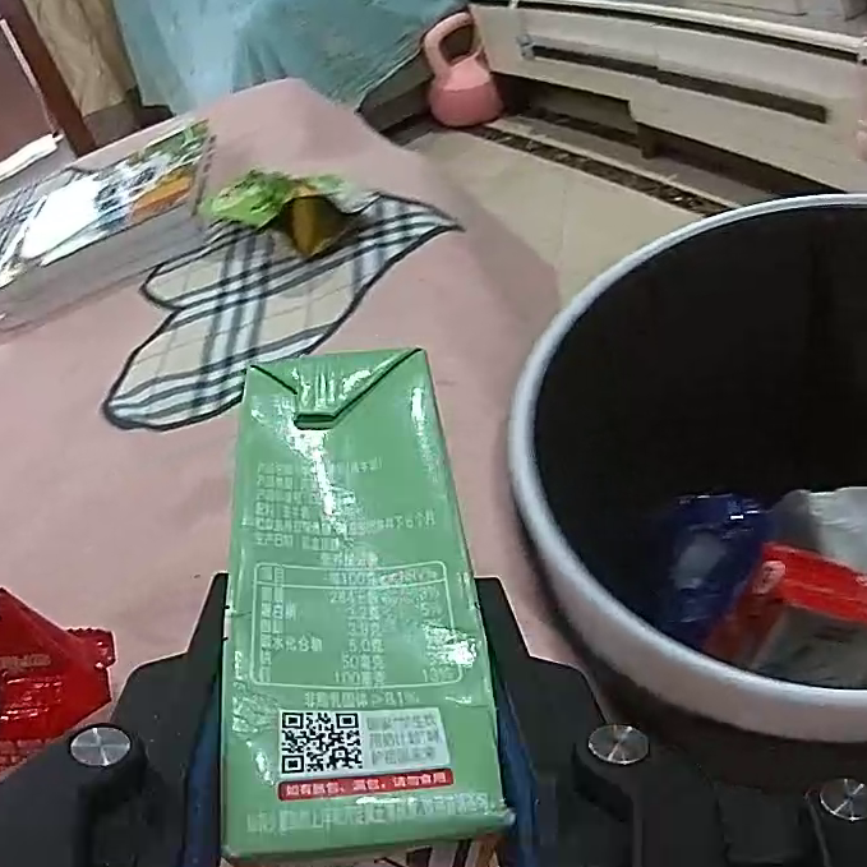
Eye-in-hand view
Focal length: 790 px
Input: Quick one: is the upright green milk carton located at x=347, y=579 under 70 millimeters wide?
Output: yep
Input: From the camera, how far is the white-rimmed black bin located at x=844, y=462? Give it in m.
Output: 0.289
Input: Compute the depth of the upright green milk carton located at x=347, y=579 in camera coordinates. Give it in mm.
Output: 99
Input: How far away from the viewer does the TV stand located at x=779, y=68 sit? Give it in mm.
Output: 933
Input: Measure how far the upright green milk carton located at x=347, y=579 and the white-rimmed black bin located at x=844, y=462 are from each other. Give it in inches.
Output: 11.2
